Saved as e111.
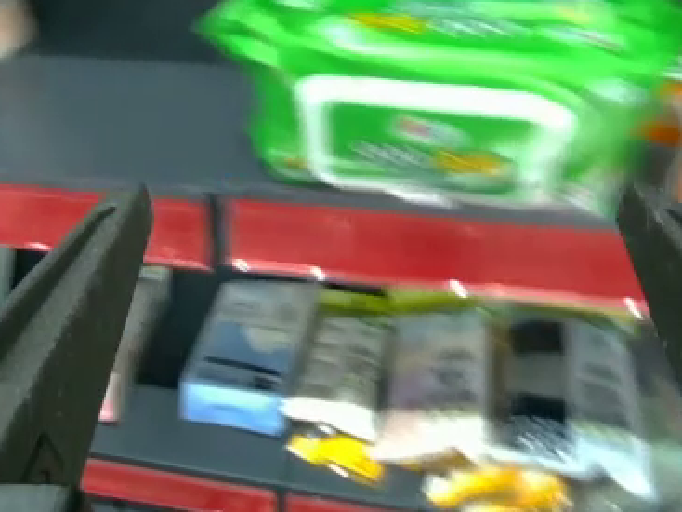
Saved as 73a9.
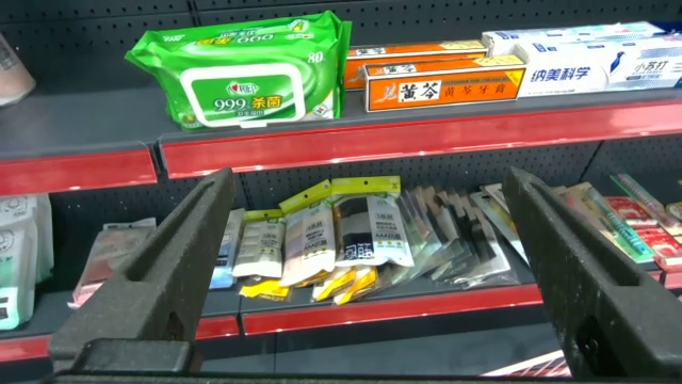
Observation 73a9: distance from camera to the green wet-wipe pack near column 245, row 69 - 34 cm
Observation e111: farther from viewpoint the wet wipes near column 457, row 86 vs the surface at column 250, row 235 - The surface at column 250, row 235
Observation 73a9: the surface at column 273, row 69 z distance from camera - 34 cm
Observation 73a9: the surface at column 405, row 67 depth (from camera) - 40 cm
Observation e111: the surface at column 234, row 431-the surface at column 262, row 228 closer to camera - The surface at column 262, row 228
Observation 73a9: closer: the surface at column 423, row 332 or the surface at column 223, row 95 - The surface at column 223, row 95
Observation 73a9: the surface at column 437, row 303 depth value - 69 cm
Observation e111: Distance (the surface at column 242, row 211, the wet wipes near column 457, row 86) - 14 cm
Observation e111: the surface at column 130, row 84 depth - 44 cm
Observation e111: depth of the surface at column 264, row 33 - 27 cm
